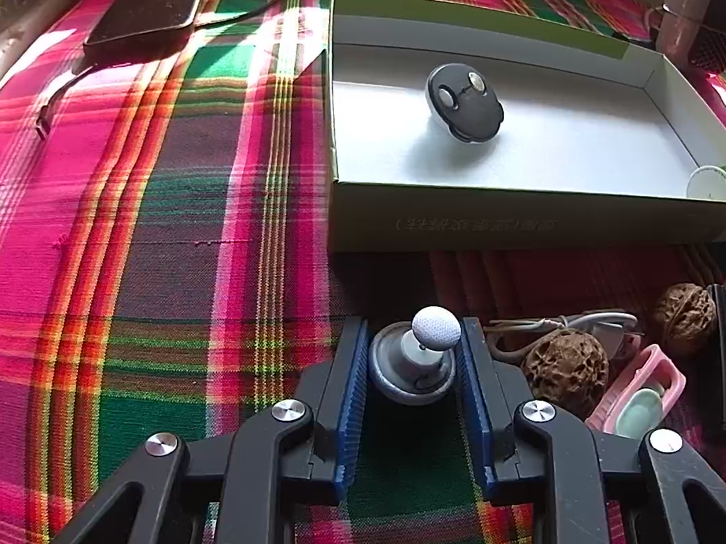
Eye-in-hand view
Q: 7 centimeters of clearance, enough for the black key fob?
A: Yep
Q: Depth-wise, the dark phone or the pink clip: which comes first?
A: The pink clip
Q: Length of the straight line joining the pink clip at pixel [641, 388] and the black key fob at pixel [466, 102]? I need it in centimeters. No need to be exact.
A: 14 centimeters
